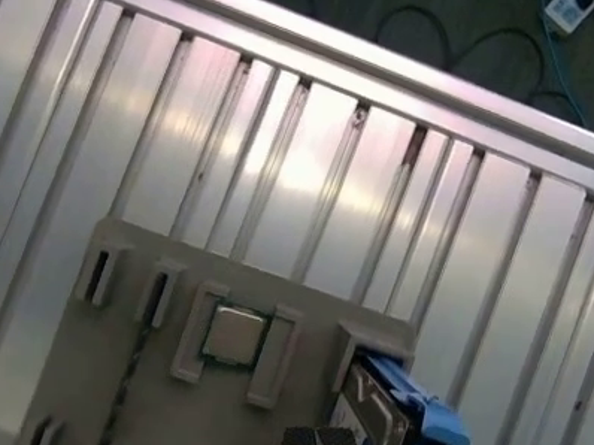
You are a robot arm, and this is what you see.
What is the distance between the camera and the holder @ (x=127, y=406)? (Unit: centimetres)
35.7cm.
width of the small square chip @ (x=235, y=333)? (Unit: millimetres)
31mm.
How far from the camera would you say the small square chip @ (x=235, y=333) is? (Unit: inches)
13.9in.
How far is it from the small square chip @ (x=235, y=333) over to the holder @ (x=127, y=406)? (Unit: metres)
0.080m.
